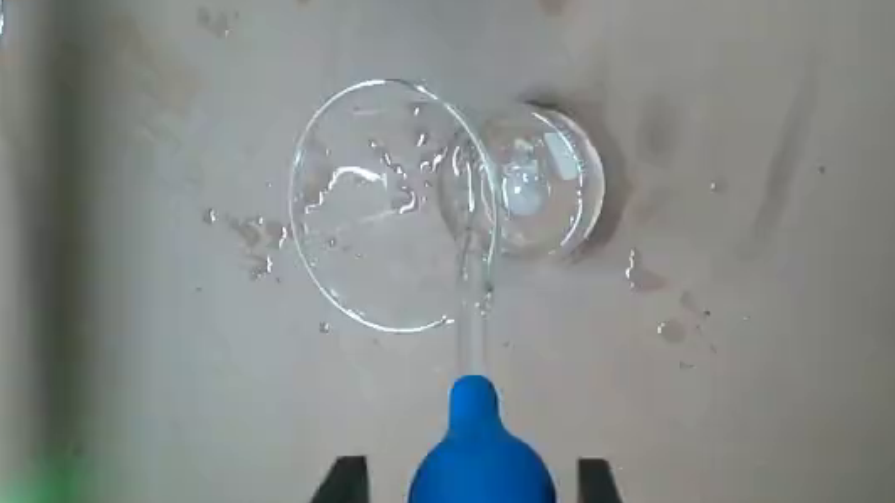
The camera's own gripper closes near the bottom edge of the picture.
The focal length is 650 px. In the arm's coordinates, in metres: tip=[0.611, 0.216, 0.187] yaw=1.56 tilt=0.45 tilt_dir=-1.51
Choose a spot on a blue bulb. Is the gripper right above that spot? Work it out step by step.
Blue bulb: at (483, 497)
Where the gripper would land: (474, 484)
Offset right in the picture: about 0.011 m
Offset up in the picture: about 0.006 m
Picture right, in the arm's axes = (cos(yaw), sin(yaw)) = (cos(1.56), sin(1.56)) = (0.011, 1.000)
Picture up, in the arm's axes = (-sin(yaw), cos(yaw)) = (-1.000, 0.011)
Move = offset right * picture right + offset up * picture up = 0.011 * (0.011, 1.000) + 0.006 * (-1.000, 0.011) = (-0.006, 0.011) m
Goal = tip + move = (0.611, 0.216) + (-0.006, 0.011) = (0.605, 0.227) m
Distance to move = sqrt((-0.006)^2 + 0.011^2) = 0.013 m
Lined up (within 0.02 m)? 0.013 < 0.02, so yes
